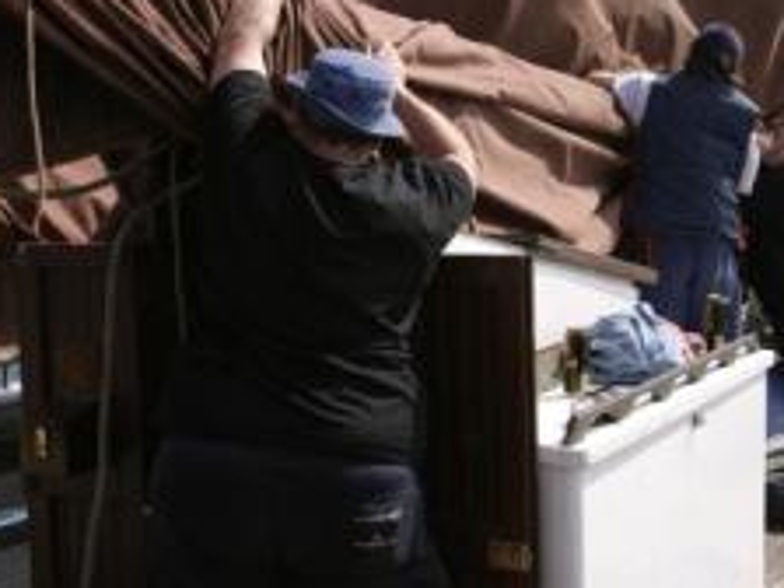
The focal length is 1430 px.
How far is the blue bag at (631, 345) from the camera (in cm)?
324.6
